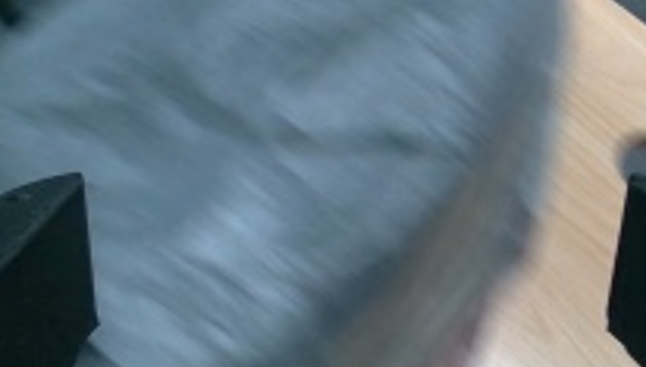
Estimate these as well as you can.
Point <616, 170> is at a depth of 43 cm.
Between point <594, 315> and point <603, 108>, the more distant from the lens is point <603, 108>.
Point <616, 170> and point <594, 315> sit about 10 cm from each other.
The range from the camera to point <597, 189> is 43 cm.
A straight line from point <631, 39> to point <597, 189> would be 12 cm long.
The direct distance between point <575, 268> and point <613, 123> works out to 11 cm.
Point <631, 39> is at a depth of 48 cm.
